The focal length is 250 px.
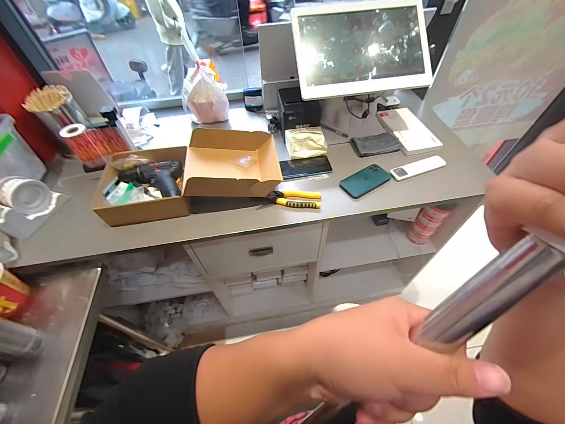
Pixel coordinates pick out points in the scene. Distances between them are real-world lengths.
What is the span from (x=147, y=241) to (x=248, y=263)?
1.151ft

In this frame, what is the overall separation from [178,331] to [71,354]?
2.292ft

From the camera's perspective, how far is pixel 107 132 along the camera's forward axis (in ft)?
2.410

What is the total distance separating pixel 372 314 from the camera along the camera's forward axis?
0.159 metres

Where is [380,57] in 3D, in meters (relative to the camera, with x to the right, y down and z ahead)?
(0.278, -0.438, 0.716)

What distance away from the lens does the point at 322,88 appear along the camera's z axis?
71.5 cm

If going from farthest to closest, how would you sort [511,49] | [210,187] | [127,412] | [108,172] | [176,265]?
[511,49] → [176,265] → [108,172] → [210,187] → [127,412]

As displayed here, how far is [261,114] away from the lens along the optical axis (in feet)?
3.254

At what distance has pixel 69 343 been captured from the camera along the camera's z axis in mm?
548

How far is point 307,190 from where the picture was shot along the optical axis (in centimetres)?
72.9

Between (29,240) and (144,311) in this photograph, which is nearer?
(29,240)

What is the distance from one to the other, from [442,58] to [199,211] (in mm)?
1103

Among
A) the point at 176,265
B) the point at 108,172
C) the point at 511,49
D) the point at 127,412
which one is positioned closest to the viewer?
the point at 127,412

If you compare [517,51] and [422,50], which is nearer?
[422,50]

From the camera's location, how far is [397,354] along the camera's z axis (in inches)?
5.46

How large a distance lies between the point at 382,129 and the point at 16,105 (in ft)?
3.639

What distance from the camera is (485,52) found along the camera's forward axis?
1.022 meters

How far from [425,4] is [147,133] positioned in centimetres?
103.9

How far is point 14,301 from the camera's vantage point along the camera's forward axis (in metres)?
0.589

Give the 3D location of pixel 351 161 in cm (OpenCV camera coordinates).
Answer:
(21.4, -15.9, 78.4)

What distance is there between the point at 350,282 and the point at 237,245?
2.366 feet

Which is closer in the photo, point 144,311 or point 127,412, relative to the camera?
point 127,412

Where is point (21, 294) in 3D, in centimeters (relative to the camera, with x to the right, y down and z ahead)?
(-62.6, 19.7, 60.7)
